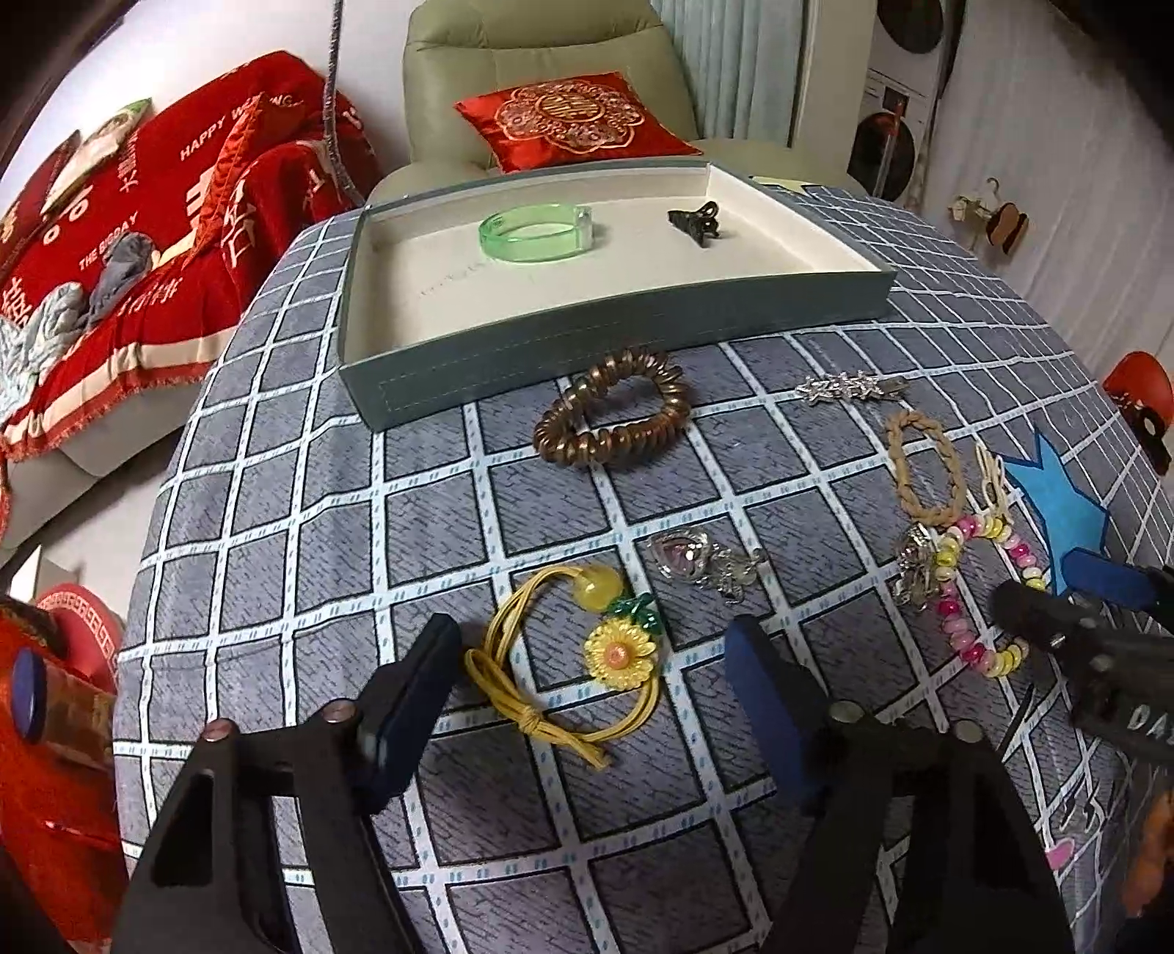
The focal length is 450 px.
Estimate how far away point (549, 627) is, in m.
0.124
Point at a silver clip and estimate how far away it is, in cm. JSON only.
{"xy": [852, 387], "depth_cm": 17.9}
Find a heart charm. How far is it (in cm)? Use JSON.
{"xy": [698, 562], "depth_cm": 13.0}
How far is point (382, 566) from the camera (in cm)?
13.4
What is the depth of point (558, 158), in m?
0.660
